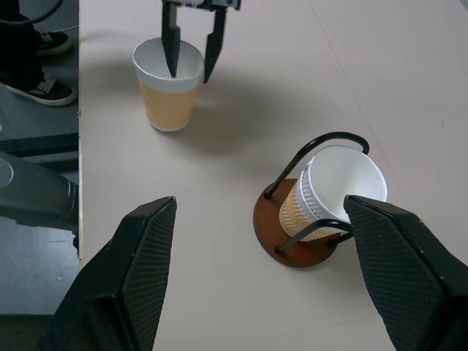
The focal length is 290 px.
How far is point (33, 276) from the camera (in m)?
1.00
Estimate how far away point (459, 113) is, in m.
0.47
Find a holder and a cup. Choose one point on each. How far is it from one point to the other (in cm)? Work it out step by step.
Holder: pixel (295, 252), depth ≈ 31.5 cm
Cup: pixel (168, 96), depth ≈ 29.6 cm
Gap across the image ≈ 21.3 cm
Depth gap = 31.5 - 29.6 = 1.9 cm
Distance = √(gap across the image² + depth gap²) = √(21.3² + 1.9²) = 21.4 cm
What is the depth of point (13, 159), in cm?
40.9
